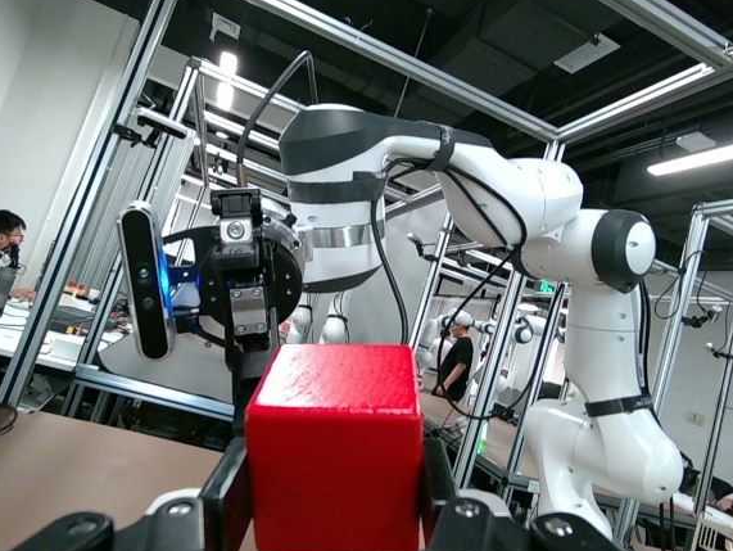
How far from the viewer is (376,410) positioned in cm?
13.8

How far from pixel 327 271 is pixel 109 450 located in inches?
32.78

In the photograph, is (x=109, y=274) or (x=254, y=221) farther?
(x=109, y=274)

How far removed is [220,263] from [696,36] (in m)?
1.06

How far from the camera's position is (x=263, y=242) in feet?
1.20

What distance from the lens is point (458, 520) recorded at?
11.0 centimetres

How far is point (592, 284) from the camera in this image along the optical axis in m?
0.69

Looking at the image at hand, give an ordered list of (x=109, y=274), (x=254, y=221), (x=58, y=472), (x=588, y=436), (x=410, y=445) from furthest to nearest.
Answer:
(x=109, y=274)
(x=58, y=472)
(x=588, y=436)
(x=254, y=221)
(x=410, y=445)

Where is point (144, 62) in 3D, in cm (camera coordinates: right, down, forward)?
(-51.1, -49.0, 113.8)

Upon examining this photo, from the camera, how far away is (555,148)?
148.8 centimetres

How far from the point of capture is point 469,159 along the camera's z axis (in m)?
0.59

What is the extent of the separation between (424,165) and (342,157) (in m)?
0.11

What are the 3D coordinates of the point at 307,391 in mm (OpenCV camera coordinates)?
(-17, 34, 147)

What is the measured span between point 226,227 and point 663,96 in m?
1.15

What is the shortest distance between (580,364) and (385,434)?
677mm

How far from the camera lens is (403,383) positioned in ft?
0.50

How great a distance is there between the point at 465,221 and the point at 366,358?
50.3 centimetres

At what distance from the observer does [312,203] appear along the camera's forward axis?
51.9cm

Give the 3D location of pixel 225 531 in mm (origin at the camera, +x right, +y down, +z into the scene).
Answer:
(-36, 64, 124)

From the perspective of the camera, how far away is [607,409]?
704mm

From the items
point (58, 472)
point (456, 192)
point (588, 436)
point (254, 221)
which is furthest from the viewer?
point (58, 472)

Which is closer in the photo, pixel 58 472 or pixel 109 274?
pixel 58 472

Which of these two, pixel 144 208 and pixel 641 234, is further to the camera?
pixel 641 234
